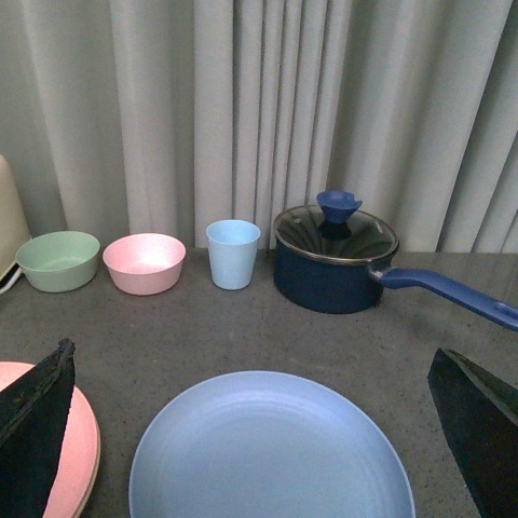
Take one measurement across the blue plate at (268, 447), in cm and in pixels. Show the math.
Real size ≈ 21.6 cm
Edges: (138, 444), (391, 444)
Size in pixels = 391 - 138 = 253 px
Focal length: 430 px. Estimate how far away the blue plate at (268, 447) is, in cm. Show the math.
Distance from the camera = focal length × real size / size in pixels = 430 × 21.6 / 253 = 36.7 cm
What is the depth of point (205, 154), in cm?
64.0
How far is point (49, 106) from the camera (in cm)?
59.6
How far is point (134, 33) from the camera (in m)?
0.538
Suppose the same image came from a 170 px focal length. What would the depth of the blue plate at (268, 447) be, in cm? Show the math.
Distance from the camera = focal length × real size / size in pixels = 170 × 21.6 / 253 = 14.5 cm
